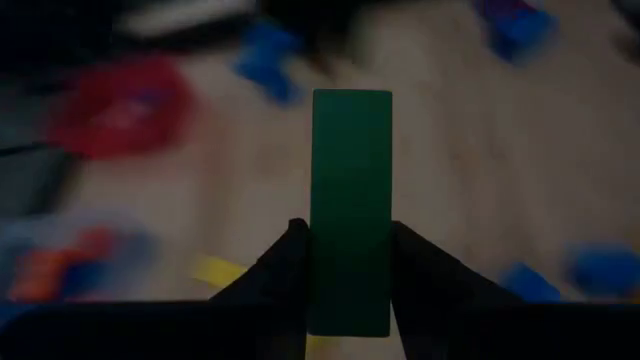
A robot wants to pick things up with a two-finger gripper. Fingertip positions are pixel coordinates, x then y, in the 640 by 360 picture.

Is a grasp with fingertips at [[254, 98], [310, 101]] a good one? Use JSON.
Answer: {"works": false, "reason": "slips"}

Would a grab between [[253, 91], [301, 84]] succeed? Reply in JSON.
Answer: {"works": true}

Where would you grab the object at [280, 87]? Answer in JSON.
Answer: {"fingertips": [[252, 86], [304, 93]]}

